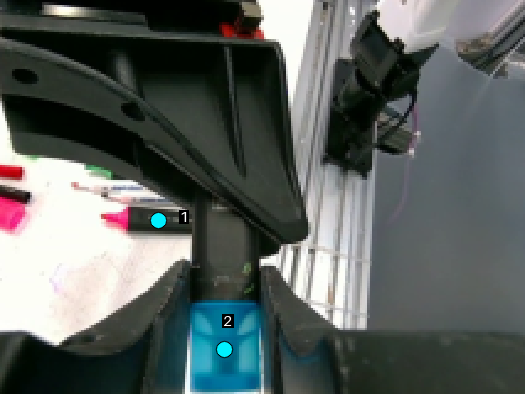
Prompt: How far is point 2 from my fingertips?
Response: ~31 mm

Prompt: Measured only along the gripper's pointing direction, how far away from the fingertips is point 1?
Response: ~170 mm

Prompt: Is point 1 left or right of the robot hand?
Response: Left

